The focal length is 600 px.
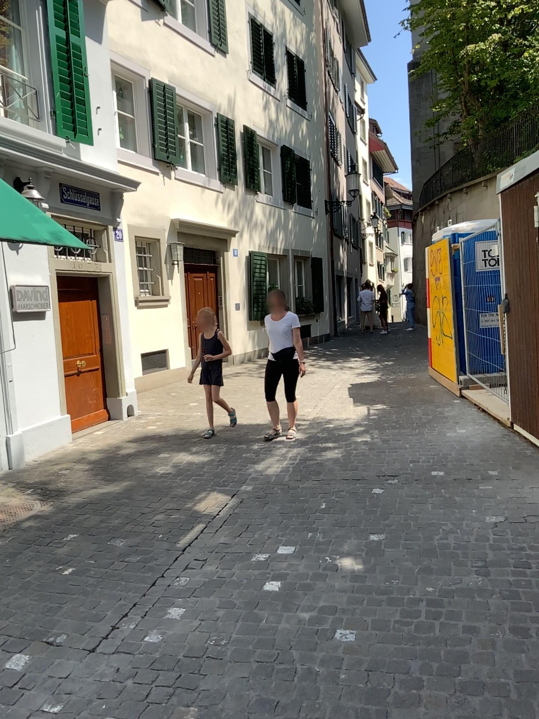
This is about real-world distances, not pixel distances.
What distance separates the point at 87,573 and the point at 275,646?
140cm

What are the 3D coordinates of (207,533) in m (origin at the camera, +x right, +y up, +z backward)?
(-0.42, -1.18, -4.01)

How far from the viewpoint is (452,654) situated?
2.50 m

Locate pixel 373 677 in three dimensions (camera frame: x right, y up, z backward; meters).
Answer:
(0.41, -1.28, -2.41)

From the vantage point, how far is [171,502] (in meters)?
4.64

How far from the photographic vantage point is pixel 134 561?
365cm

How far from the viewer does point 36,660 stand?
2705 mm

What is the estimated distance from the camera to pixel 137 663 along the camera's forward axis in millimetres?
2633

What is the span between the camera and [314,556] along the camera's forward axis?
11.6 feet

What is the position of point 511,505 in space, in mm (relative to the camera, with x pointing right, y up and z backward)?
(1609, -991, -4012)

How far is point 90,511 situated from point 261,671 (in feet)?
8.00

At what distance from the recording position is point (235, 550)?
3.72 m

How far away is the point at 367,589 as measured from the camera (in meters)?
3.09

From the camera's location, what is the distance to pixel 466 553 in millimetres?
3385
